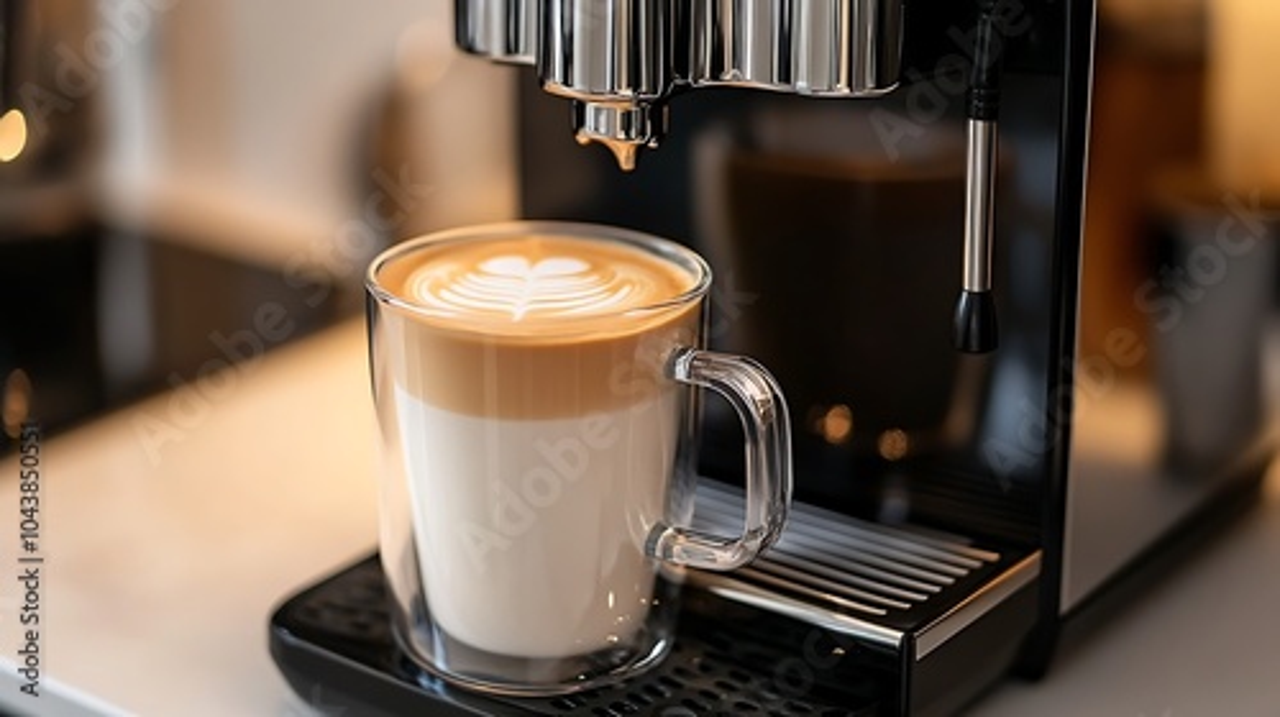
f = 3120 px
By my estimate, the glass mug seen at [551, 449] is seven hundred sixty-one millimetres from the camera.
By my estimate, the mug handle seen at [759, 462] is seven hundred sixty-nine millimetres from the camera.
By my estimate, the point at [584, 313] is seven hundred sixty-four millimetres from the camera.
By my estimate, the point at [1245, 459] is nine hundred twenty-seven millimetres from the camera.
By my estimate, the point at [631, 180] is eight hundred ninety-four millimetres from the camera.
By my estimate, the point at [495, 518] is seven hundred seventy-one millimetres from the camera.
